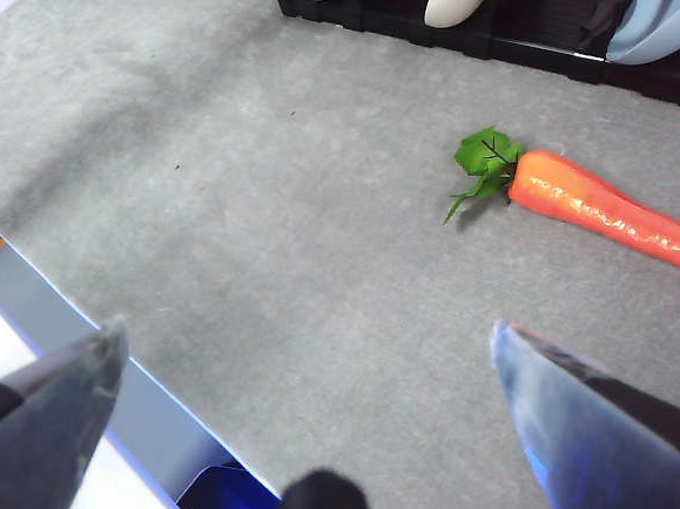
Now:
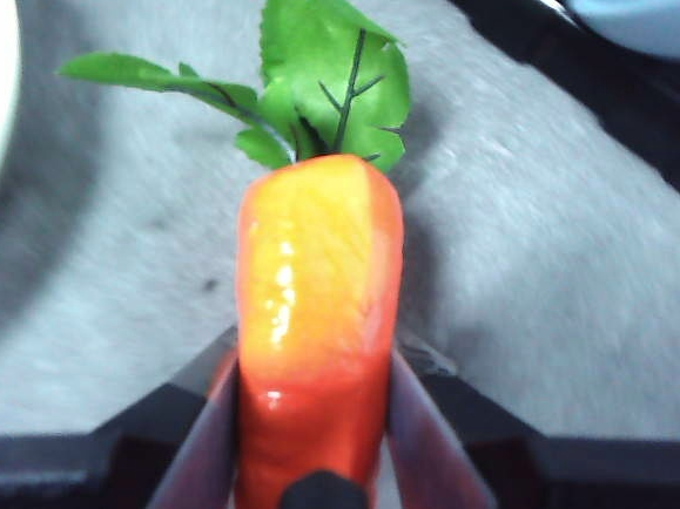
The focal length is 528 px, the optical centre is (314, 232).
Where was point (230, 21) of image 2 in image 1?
[466, 115]
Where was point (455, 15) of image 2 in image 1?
[561, 80]
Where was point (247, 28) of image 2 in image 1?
[474, 115]
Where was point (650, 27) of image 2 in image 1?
[644, 58]
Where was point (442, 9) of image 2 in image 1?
[554, 80]
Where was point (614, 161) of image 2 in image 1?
[657, 112]
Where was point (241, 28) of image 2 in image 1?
[471, 116]
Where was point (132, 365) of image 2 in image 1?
[486, 237]
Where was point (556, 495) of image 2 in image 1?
on the gripper
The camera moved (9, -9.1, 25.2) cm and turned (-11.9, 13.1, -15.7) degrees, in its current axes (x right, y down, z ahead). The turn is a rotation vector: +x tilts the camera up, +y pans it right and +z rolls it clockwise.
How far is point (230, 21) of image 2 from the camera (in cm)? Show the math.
Match in image 1: (466, 115)
Lens distortion: small
Corrected for the turn = (466, 115) rotated by (11.9, -13.1, 15.7) degrees = (389, 33)
Shift in x = 389 - 230 = 159 px
Pixels from centre = 389 - 314 = 75 px
Depth = (focal length * move right - pixels from centre * move ahead) / shift = (528 * 9 - 75 * 25.2) / 159 = (4752 - 1890) / 159 = 2862 / 159 = 18.0 cm
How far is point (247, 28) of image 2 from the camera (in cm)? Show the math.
Match in image 1: (474, 115)
Lens distortion: small
Corrected for the turn = (474, 115) rotated by (11.9, -13.1, 15.7) degrees = (396, 36)
Shift in x = 396 - 247 = 149 px
Pixels from centre = 396 - 314 = 82 px
Depth = (focal length * move right - pixels from centre * move ahead) / shift = (528 * 9 - 82 * 25.2) / 149 = (4752 - 2066.4) / 149 = 2685.6 / 149 = 18.0 cm
